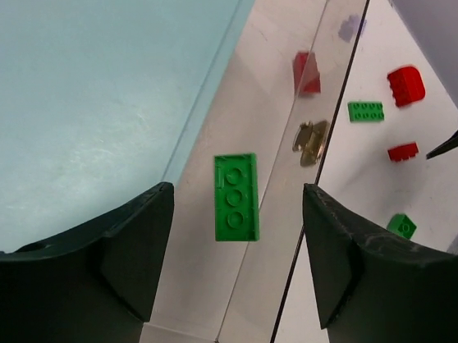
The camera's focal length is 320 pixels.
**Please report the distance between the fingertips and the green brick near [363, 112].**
42.2 cm

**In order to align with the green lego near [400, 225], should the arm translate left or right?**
right

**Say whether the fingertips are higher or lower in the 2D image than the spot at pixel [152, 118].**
lower

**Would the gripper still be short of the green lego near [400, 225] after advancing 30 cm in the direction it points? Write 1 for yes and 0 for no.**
0

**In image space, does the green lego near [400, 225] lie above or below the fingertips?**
below

